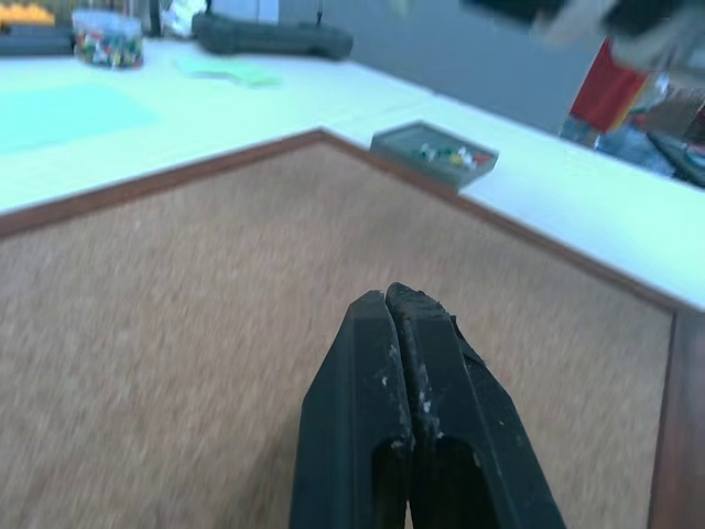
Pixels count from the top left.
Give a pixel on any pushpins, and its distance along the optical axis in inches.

[447, 155], 15.4 inches

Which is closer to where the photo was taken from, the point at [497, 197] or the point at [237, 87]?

the point at [497, 197]

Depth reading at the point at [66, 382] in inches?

about 5.5 inches

